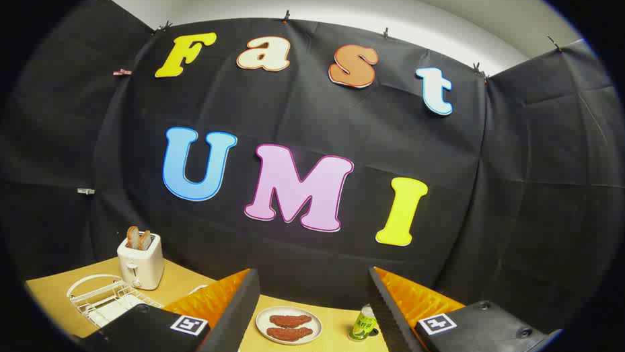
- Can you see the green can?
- Yes.
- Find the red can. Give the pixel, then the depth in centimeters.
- I don't see a red can.
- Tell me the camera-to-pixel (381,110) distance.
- 80.6 centimetres.
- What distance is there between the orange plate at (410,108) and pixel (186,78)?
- No orange plate in view, so I can't say.
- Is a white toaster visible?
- Yes.
